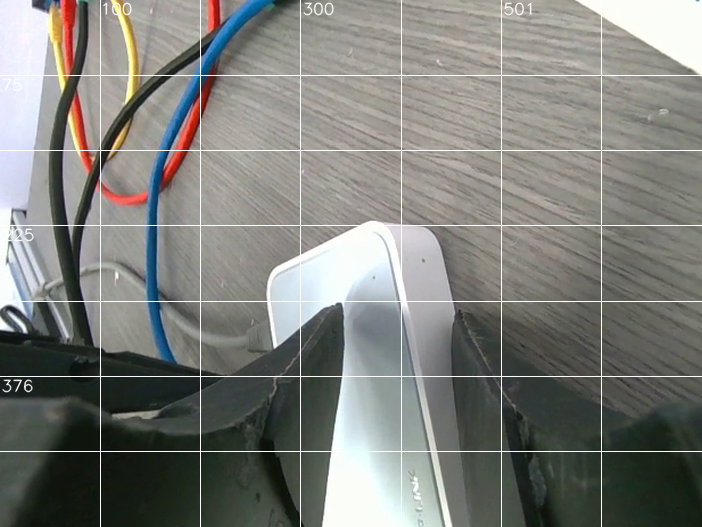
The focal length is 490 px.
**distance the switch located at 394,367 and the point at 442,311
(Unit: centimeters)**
2.2cm

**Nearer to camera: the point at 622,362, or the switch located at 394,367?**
the point at 622,362

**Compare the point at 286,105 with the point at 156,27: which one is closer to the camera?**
the point at 286,105

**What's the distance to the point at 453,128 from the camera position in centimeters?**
15.6cm

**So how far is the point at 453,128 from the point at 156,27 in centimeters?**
26.7cm

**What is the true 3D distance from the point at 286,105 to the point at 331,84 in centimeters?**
3.2cm

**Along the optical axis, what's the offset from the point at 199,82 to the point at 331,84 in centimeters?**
-7.0cm

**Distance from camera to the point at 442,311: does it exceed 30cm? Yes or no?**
no

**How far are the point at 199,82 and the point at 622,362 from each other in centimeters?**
24.6cm

